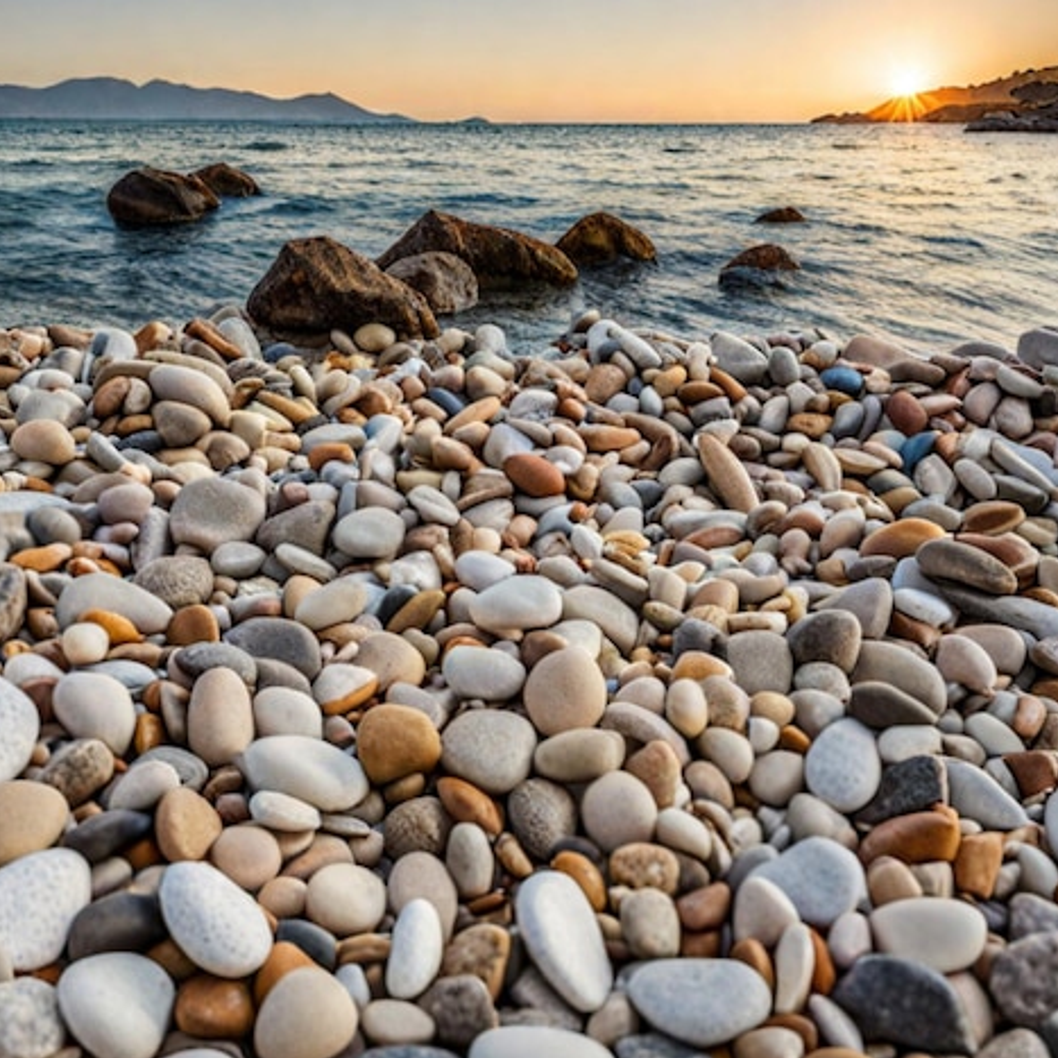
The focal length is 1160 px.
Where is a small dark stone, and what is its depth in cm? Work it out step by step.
Position in the image: (905, 1007)
Endpoints: (843, 977), (975, 1038)
Apparent span = sqrt((975 - 843)^2 + (1038 - 977)^2) = 145 px
Physical span ≈ 6.0 cm
Distance = focal length * physical span / apparent span = 1160 * 6.0 / 145 = 48.0 cm
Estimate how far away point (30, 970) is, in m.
0.496
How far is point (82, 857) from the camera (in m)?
0.537
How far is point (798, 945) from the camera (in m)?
0.494
